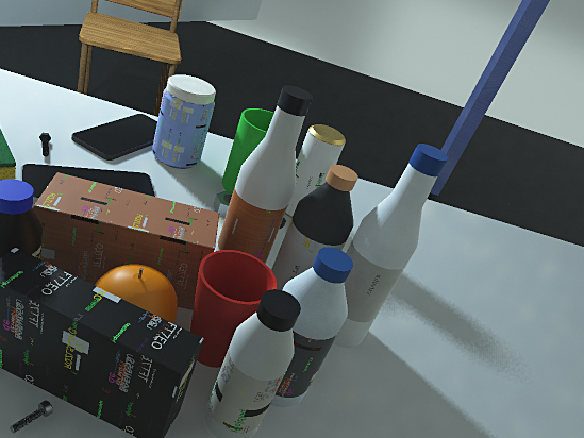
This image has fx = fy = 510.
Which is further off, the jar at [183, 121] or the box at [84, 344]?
The jar.
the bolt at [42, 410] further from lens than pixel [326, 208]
No.
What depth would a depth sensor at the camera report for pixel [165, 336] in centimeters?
37.1 centimeters.
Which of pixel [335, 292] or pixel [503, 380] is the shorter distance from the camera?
Pixel [335, 292].
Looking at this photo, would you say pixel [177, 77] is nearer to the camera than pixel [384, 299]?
No.
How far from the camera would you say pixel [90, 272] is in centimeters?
49.6 centimeters.
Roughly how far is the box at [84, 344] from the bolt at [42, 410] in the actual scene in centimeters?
7.1 centimeters.
